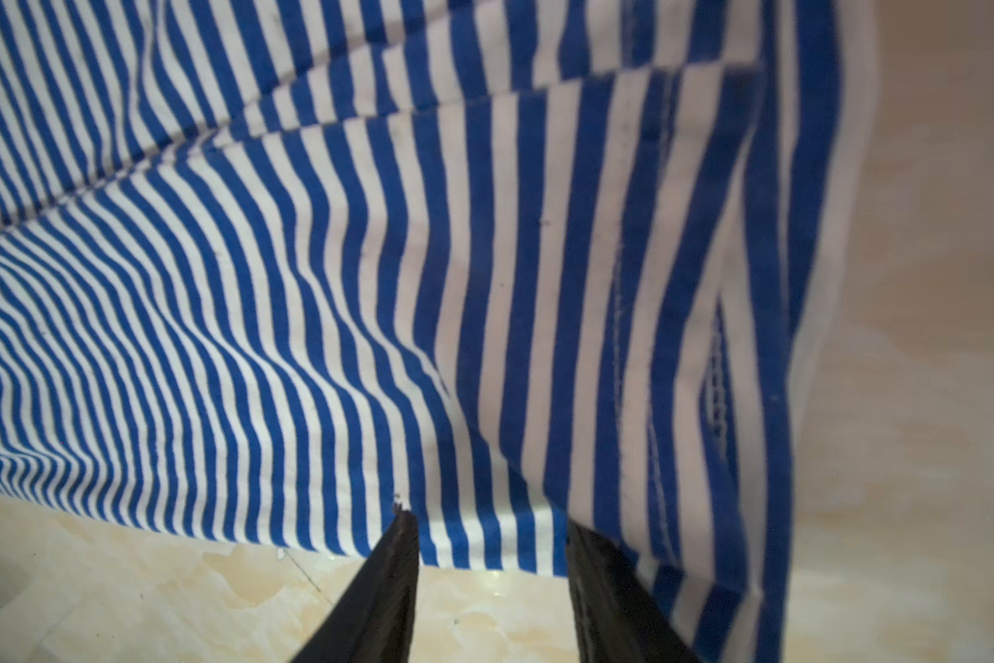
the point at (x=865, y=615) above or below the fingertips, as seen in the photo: below
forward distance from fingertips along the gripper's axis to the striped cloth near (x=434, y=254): 22 mm
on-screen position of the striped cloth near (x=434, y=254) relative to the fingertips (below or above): above
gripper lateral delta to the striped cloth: left 15 mm
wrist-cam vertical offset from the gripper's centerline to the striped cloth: up 62 mm
